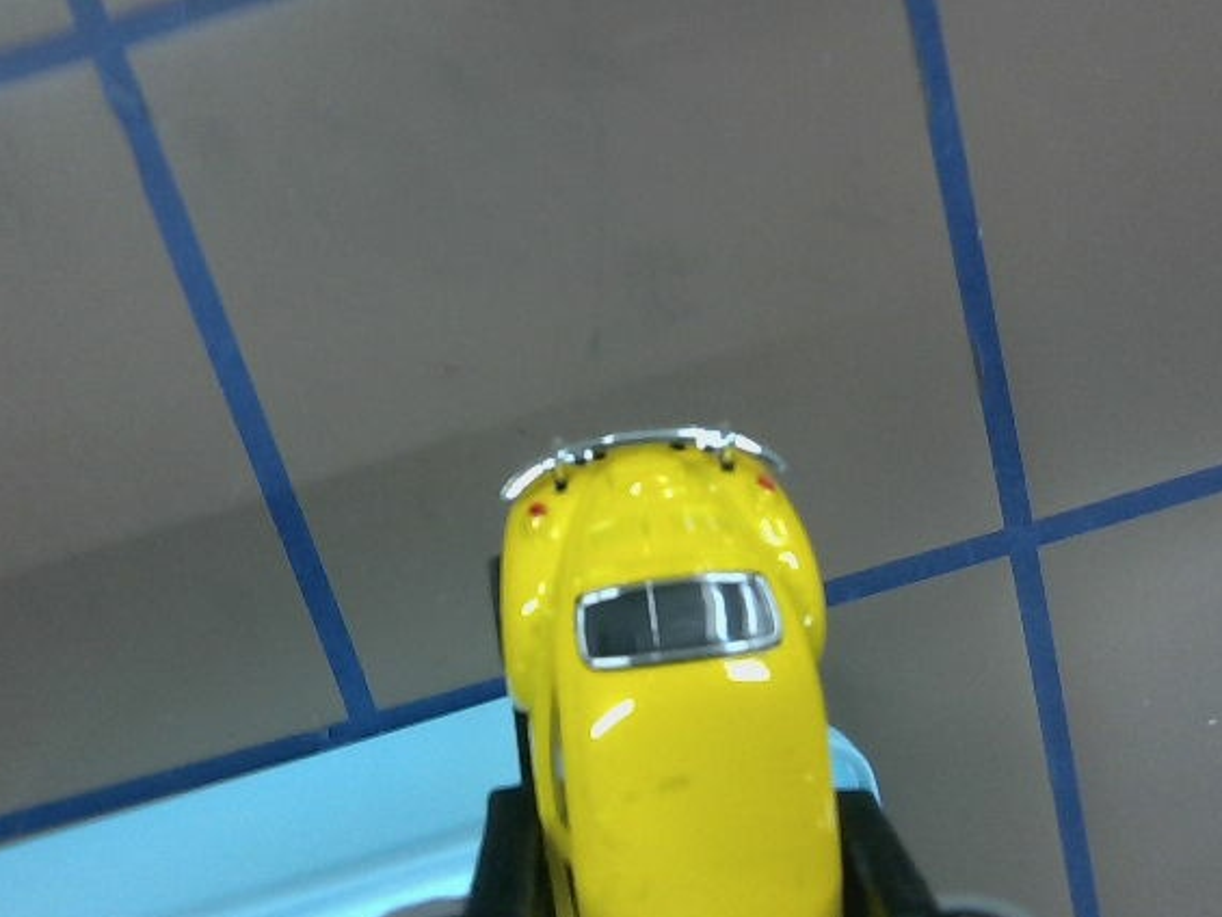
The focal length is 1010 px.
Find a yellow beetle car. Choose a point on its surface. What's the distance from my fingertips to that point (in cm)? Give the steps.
Where the fingertips would meet: at (681, 844), depth ≈ 16.0 cm
Yellow beetle car: at (662, 585), depth ≈ 13.6 cm
Ahead = object depth - fingertip depth = 13.6 - 16.0 = -2.4 cm
Right of the fingertips ≈ -0.4 cm
Down from the fingertips ≈ -4.4 cm
Distance = sqrt(ahead^2 + right^2 + down^2) = sqrt((-2.4)^2 + (-0.4)^2 + (-4.4)^2) = 5.0 cm
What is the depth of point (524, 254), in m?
0.32
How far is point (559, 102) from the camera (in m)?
0.31
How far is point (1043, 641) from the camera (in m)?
0.36
